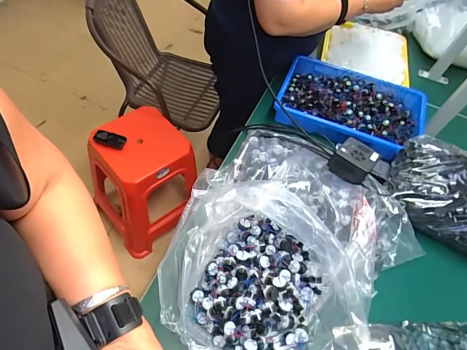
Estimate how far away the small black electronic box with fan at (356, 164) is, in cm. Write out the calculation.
Endpoints: (364, 144), (341, 178)
Physical span: about 8.7 cm
Span in the image = sqrt((364 - 341)^2 + (178 - 144)^2) = 41 px
Focal length: about 320 px
Distance = focal length * physical span / span in the image = 320 * 8.7 / 41 = 67.9 cm
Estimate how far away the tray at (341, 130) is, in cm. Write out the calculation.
Endpoints: (282, 83), (422, 133)
Physical span: about 40.0 cm
Span in the image = sqrt((422 - 282)^2 + (133 - 83)^2) = 149 px
Distance = focal length * physical span / span in the image = 320 * 40.0 / 149 = 85.9 cm
